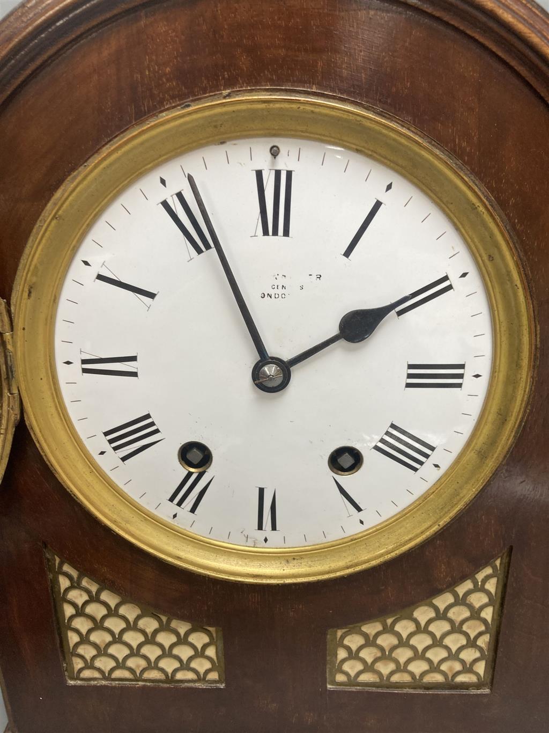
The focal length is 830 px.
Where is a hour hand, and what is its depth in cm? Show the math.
Location: (352, 328)
Endpoints: (288, 365), (412, 294)
Size in the image = √((412 − 288)² + (365 − 294)²) = 143 px
Actual size ≈ 5.6 cm
Distance from the camera = focal length × actual size ÷ size in the image = 830 × 5.6 ÷ 143 = 32.5 cm
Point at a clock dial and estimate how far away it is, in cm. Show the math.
Location: (314, 327)
Endpoints: (57, 330), (490, 353)
Size in the image = √((490 − 57)² + (353 − 330)²) = 434 px
Actual size ≈ 17.2 cm
Distance from the camera = focal length × actual size ÷ size in the image = 830 × 17.2 ÷ 434 = 32.9 cm
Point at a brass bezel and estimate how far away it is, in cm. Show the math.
Location: (288, 124)
Endpoints: (17, 288), (529, 362)
Size in the image = √((529 − 17)² + (362 − 288)²) = 517 px
Actual size ≈ 20.3 cm
Distance from the camera = focal length × actual size ÷ size in the image = 830 × 20.3 ÷ 517 = 32.6 cm
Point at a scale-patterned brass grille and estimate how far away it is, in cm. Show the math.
Location: (426, 640)
Endpoints: (328, 678), (499, 612)
Size in the image = √((499 − 328)² + (678 − 612)²) = 183 px
Actual size ≈ 8.1 cm
Distance from the camera = focal length × actual size ÷ size in the image = 830 × 8.1 ÷ 183 = 36.7 cm
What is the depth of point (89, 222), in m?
0.323
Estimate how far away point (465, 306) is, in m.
0.326
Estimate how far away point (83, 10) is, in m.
0.301
